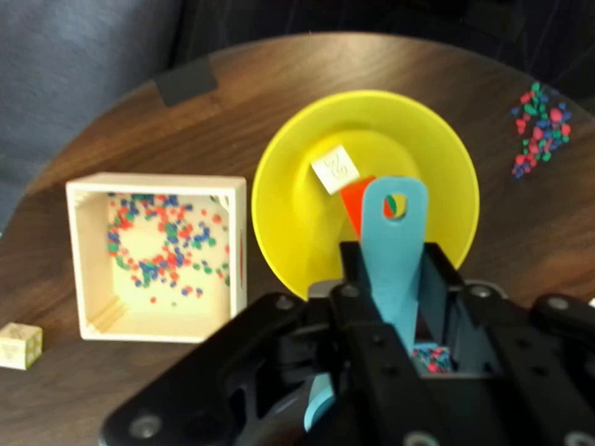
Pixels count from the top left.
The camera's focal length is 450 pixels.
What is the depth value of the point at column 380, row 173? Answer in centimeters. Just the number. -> 41
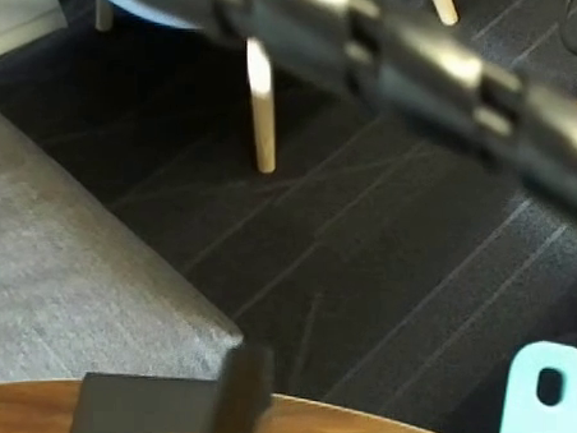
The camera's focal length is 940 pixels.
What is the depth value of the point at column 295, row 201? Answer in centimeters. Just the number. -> 169
